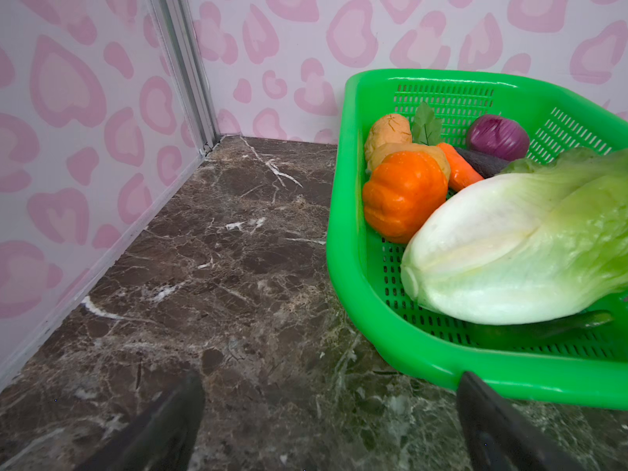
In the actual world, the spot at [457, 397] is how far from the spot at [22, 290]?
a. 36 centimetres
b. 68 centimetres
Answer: a.
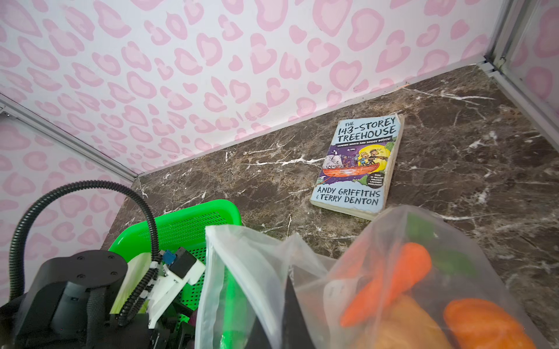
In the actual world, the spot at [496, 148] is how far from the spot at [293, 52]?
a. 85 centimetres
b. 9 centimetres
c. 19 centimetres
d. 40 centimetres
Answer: d.
